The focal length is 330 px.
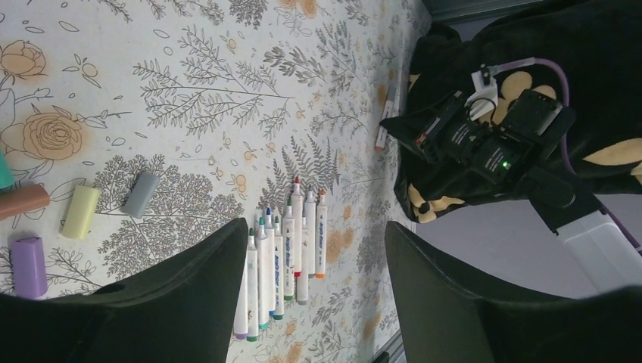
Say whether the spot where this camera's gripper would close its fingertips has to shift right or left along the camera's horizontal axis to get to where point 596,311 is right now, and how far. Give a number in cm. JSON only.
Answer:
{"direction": "right", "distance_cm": 3.7}

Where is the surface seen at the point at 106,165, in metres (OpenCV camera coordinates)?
(-0.135, -0.012, 0.202)

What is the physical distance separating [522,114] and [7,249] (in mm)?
489

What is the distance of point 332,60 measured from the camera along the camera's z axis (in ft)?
1.334

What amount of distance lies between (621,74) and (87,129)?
61.5cm

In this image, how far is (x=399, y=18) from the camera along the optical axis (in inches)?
22.66

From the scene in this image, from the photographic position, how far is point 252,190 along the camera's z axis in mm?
309

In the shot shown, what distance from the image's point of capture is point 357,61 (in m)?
0.462

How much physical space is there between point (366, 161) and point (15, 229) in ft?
1.365

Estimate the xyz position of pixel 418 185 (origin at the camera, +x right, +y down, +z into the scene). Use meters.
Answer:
(0.181, 0.001, 0.618)

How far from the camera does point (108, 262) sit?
20.7 centimetres

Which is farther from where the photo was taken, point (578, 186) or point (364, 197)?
point (364, 197)

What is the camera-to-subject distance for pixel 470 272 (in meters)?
0.088

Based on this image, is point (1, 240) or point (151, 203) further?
point (151, 203)

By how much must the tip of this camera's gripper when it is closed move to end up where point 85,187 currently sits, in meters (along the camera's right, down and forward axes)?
(-0.135, -0.017, 0.037)

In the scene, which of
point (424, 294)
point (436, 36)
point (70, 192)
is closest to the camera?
point (424, 294)

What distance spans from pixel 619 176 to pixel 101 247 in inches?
26.95

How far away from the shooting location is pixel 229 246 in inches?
4.70

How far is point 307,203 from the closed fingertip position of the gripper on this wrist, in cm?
22.7

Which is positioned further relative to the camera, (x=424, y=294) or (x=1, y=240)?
(x=1, y=240)

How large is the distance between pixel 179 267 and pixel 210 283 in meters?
0.013

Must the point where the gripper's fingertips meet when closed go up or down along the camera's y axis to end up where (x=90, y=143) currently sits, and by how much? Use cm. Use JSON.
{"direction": "up", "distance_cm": 4.4}

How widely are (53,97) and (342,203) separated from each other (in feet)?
1.109

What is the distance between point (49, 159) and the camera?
0.582 feet

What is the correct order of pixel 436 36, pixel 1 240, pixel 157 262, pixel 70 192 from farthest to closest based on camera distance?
pixel 436 36 → pixel 157 262 → pixel 70 192 → pixel 1 240

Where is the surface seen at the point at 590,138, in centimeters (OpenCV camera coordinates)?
(39.1, -6.8, 47.0)

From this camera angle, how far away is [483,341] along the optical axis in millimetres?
62
